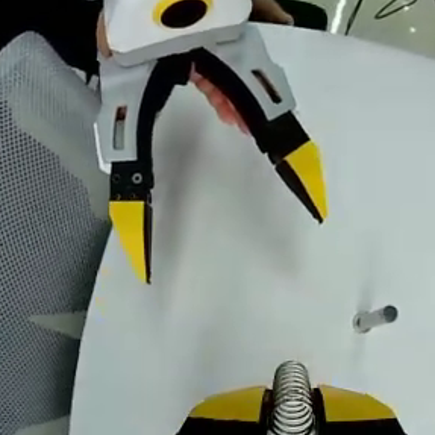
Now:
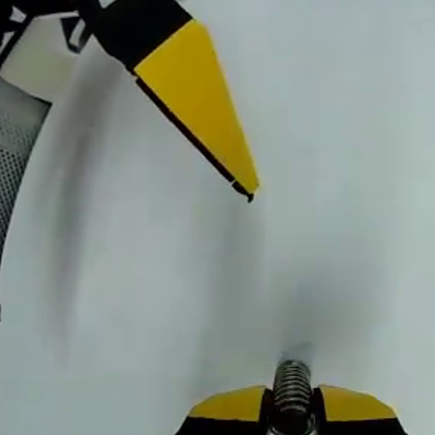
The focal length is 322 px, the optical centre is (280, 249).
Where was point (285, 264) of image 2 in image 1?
[326, 251]
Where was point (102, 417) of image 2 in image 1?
[201, 358]
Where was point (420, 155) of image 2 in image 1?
[397, 191]
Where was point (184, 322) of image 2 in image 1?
[267, 285]
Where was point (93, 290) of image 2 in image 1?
[200, 268]
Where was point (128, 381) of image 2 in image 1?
[226, 327]
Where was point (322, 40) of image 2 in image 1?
[337, 120]
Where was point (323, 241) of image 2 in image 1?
[346, 238]
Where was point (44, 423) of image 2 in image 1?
[141, 375]
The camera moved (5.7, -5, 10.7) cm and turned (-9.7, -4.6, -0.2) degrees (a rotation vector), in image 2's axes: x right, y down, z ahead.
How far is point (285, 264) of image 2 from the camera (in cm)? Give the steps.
In image 1: (326, 251)
Lens distortion: small
With the camera's turn undone = (326, 251) rotated by (9.7, 4.6, 0.2) degrees = (354, 196)
Disparity in x = 354 − 285 = 69 px
Pixels from centre = 354 − 280 = 74 px
Depth = (focal length × move right − pixels from centre × move ahead) ÷ disparity = (322 × 5.7 − 74 × 10.7) ÷ 69 = (1835.4 − 791.8) ÷ 69 = 1043.6 ÷ 69 = 15.1 cm
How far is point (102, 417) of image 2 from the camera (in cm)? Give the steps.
In image 1: (201, 358)
Lens distortion: too large to triangulate
Depth by eye ≈ 14.1 cm
